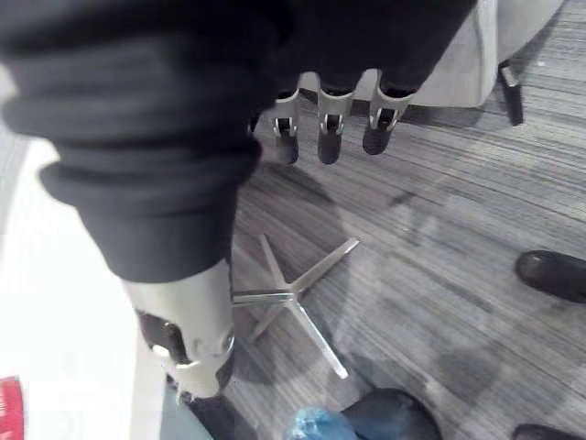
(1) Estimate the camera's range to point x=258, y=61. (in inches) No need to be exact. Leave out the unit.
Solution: 2
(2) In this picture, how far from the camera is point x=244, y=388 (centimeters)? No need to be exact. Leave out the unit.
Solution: 84
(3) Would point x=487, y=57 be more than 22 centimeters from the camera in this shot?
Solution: Yes.
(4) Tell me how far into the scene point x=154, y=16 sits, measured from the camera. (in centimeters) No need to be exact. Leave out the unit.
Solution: 4
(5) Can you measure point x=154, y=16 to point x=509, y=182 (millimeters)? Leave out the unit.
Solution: 676
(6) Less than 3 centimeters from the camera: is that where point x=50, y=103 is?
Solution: No.
